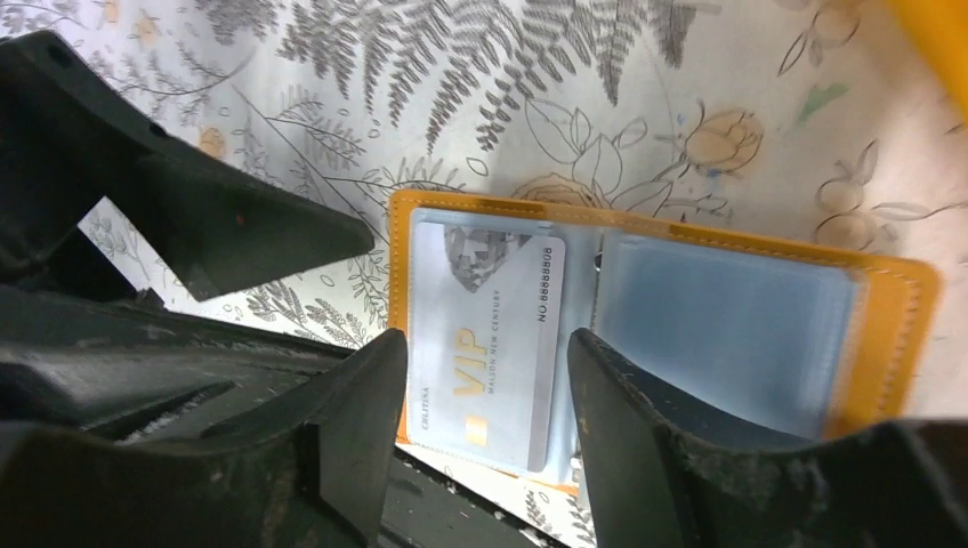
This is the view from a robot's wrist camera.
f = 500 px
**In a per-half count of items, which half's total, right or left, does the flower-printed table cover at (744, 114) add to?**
right

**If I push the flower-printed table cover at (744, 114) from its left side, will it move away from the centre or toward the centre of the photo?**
away from the centre

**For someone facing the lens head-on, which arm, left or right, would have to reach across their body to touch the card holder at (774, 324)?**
right

